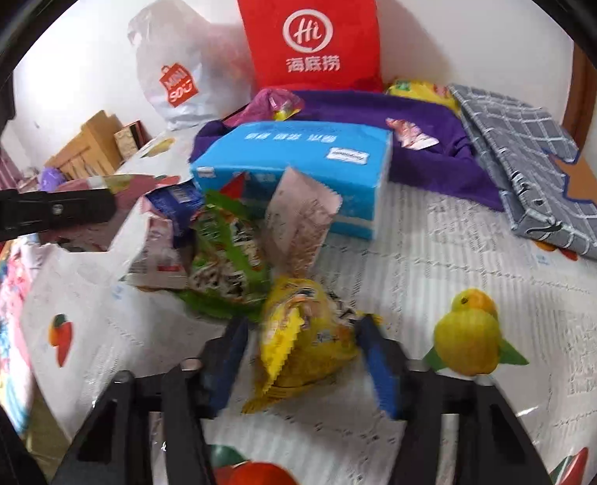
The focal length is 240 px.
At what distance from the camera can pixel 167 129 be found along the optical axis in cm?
48.7

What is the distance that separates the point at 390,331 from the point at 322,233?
0.232ft

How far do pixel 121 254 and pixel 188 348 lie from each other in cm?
15.4

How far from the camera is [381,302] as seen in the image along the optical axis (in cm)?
14.2

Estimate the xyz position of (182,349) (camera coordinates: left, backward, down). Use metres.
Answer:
(0.077, -0.134, 0.069)

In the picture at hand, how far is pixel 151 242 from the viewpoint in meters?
0.180

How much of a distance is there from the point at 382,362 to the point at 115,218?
14.8 centimetres

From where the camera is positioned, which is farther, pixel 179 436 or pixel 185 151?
pixel 185 151

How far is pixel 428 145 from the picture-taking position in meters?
0.200

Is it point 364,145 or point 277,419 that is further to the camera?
point 364,145

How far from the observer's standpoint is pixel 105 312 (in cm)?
16.3

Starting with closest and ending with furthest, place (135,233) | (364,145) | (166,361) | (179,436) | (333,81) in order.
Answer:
(179,436) < (166,361) < (364,145) < (135,233) < (333,81)

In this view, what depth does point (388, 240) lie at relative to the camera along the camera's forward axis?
17.4 centimetres

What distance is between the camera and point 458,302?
0.429 ft

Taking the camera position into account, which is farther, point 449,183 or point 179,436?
point 449,183

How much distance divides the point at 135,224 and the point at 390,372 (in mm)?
296

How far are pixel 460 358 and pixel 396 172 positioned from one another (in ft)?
0.561

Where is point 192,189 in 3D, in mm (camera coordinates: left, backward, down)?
(93, -195, -48)

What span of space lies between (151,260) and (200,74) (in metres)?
0.385

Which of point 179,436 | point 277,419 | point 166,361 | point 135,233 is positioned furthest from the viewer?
point 135,233

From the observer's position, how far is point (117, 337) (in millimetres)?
145

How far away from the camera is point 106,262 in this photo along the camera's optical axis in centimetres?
20.5

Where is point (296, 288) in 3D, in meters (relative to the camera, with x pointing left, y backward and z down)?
(0.001, -0.105, 0.020)
